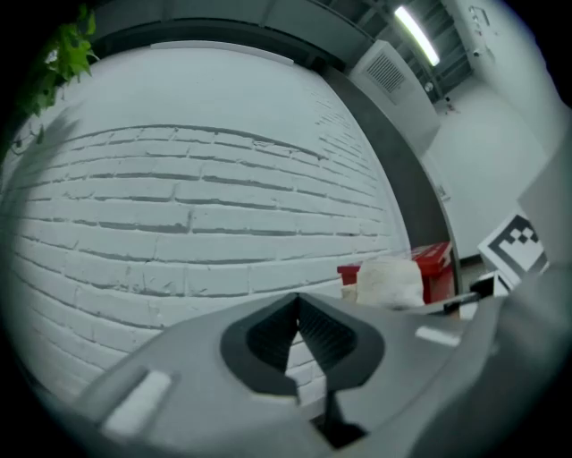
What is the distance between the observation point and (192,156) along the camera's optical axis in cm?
26.9

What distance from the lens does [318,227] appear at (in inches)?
14.40

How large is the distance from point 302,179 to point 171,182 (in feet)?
1.133

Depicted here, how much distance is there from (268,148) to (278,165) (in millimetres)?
70

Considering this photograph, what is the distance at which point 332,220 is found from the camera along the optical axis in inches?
15.68

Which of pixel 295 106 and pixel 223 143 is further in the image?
pixel 295 106

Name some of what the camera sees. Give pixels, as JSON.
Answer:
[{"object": "cloth", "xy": [390, 281]}, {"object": "box", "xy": [435, 264]}]

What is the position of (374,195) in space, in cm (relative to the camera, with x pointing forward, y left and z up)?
(57.6, -40.8, 15.5)

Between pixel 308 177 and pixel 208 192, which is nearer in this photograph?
pixel 208 192

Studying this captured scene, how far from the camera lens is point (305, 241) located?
1.100 ft

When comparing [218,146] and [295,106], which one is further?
[295,106]

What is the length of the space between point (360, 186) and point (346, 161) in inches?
5.27

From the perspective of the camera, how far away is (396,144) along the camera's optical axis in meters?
0.576

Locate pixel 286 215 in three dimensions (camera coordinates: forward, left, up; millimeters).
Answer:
(334, 9, 31)

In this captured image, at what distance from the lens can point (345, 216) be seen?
43.1cm

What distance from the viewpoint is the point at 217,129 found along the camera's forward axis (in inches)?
12.59

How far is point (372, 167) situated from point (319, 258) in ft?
2.209

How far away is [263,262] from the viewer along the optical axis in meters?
0.275
